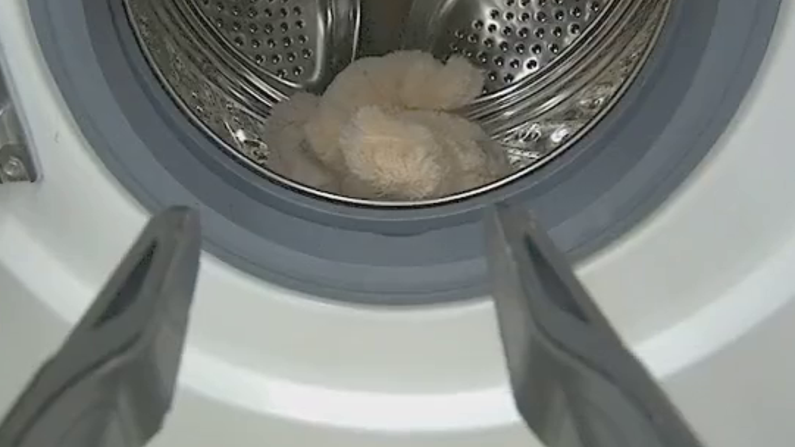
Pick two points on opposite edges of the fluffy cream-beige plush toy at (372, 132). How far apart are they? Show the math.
Actual size ≈ 14.0 cm
Endpoints: (268, 151), (464, 116)
Size in pixels = √((464 - 268)² + (151 - 116)²) = 199 px
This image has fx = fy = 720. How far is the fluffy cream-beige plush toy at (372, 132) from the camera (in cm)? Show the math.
Depth = focal length × actual size / size in pixels = 720 × 14.0 / 199 = 50.7 cm
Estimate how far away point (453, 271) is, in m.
0.394
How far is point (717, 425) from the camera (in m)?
0.409
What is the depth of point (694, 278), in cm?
38.2
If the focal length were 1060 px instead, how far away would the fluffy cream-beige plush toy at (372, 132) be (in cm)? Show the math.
Depth = focal length × actual size / size in pixels = 1060 × 14.0 / 199 = 74.6 cm
